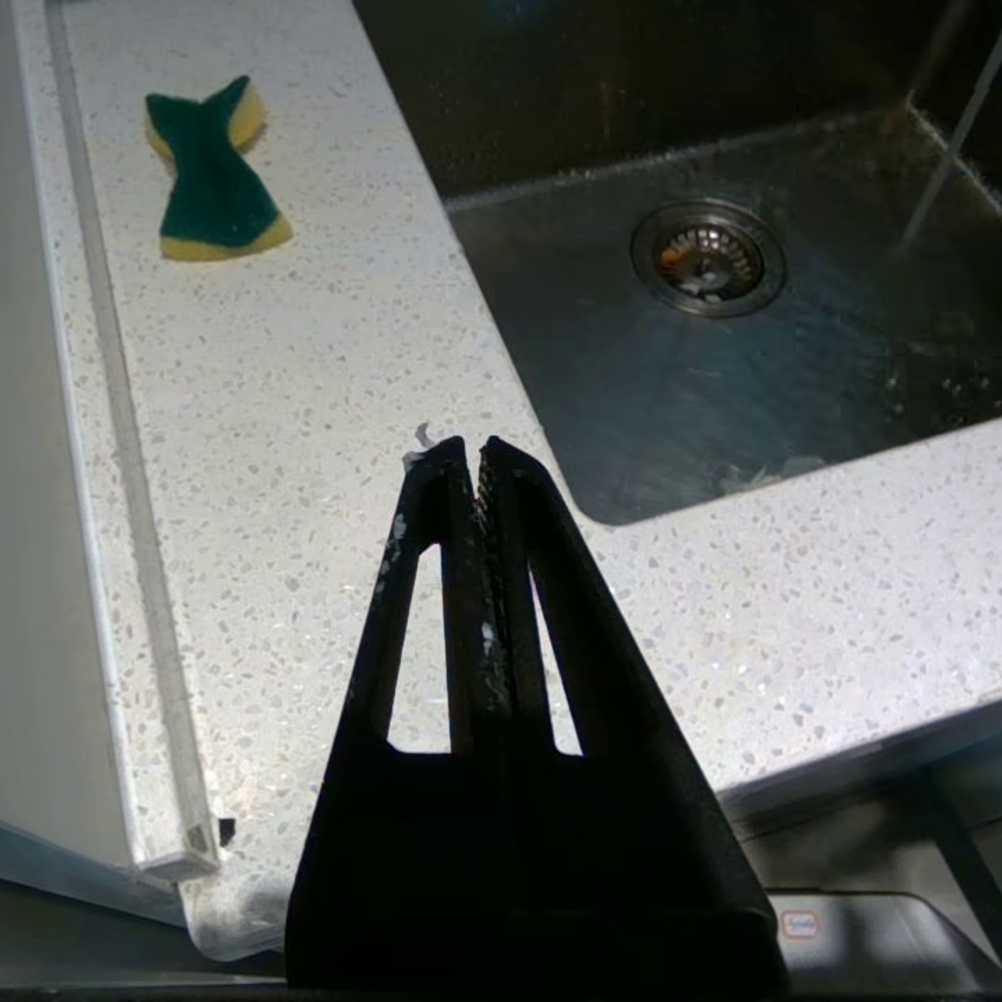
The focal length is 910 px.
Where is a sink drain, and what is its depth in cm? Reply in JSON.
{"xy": [707, 255], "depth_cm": 67.6}
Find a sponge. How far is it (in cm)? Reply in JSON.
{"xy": [224, 220], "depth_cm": 37.8}
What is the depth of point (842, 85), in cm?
69.7
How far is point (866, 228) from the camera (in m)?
0.679
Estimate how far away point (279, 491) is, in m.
0.328
